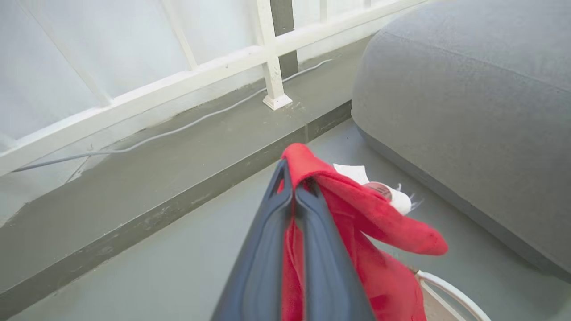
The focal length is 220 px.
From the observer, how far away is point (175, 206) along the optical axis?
506 millimetres

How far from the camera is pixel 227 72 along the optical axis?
53.8 centimetres

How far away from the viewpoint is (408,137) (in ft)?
1.364

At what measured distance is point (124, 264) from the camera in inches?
18.51

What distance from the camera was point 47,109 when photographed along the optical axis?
564 millimetres

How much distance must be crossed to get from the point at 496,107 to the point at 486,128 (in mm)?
32

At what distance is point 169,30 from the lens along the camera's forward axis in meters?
0.633

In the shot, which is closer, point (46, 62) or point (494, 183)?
point (494, 183)

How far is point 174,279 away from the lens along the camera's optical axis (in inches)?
17.29

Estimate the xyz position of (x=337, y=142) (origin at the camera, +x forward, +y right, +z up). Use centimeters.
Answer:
(65.4, 15.8, 3.0)

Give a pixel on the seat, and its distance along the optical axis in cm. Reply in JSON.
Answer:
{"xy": [468, 111], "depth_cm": 31.0}

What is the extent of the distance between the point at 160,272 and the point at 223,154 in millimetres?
295

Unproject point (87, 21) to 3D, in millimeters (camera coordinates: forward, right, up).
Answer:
(521, -500, 332)

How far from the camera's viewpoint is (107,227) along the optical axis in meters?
0.454

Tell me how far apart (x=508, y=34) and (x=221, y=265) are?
0.627 metres

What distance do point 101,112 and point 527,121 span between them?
2.319 feet

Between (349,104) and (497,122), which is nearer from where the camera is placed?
(497,122)

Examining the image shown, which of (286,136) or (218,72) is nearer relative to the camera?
(218,72)
